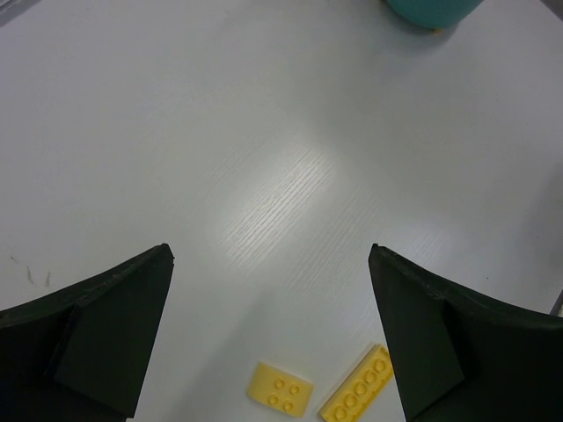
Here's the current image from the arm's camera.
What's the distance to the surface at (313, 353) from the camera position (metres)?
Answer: ~0.364 metres
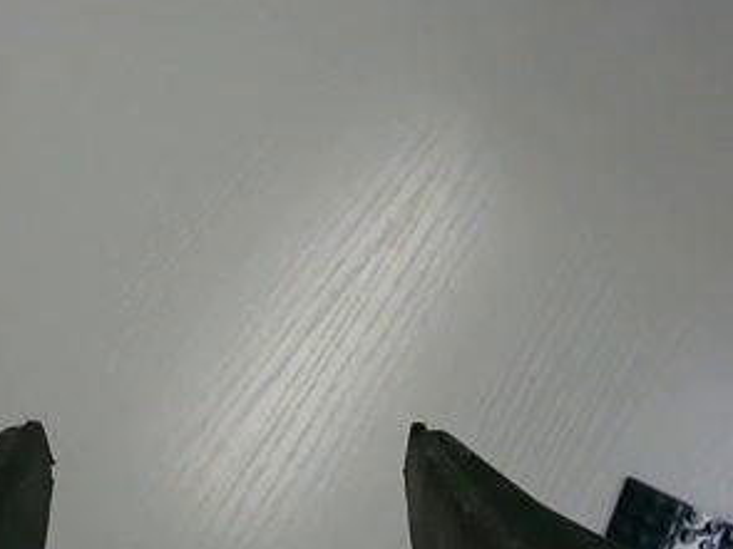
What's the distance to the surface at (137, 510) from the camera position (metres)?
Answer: ~0.336 metres
